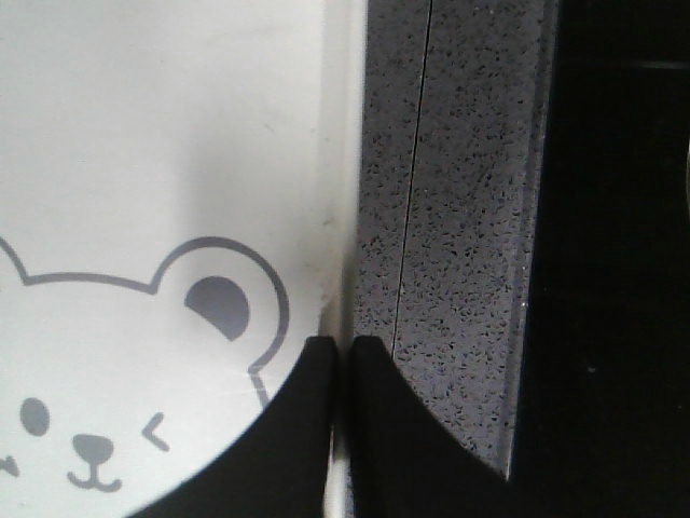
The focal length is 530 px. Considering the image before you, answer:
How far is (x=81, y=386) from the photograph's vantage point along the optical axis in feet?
0.489

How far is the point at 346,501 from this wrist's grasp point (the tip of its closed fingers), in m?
0.031

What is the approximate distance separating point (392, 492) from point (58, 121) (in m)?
0.130

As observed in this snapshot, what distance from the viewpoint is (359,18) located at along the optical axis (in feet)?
0.442

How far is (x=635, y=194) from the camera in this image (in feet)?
0.804

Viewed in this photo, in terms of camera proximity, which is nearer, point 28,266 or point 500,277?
point 28,266

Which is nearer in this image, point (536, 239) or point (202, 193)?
point (202, 193)

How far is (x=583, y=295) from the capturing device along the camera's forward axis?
9.73 inches

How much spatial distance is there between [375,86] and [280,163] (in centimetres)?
15.3

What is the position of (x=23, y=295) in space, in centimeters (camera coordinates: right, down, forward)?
(-8.9, 1.5, 15.0)

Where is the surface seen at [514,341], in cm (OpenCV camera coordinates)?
(8.2, 4.8, 25.7)

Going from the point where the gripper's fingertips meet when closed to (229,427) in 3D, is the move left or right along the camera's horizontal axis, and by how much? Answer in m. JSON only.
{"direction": "left", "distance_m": 0.031}

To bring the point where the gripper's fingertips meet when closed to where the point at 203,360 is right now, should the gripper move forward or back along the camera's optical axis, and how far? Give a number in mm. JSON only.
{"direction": "forward", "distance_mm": 25}

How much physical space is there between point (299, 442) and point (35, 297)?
109 mm

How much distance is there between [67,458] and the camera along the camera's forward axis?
0.149m

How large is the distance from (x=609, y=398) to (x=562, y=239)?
0.074 metres

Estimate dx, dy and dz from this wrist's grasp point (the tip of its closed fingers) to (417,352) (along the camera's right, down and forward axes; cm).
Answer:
(3.7, 2.5, 14.6)

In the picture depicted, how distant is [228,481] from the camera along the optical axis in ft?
0.214

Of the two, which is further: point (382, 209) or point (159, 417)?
point (382, 209)

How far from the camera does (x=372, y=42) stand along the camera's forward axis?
279 mm

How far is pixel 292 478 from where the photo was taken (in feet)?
0.218

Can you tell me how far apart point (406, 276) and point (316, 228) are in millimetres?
139

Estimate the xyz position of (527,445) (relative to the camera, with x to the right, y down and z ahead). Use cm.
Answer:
(8.5, 9.4, 25.0)

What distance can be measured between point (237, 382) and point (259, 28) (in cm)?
9.3

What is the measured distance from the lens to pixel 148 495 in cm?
14.6
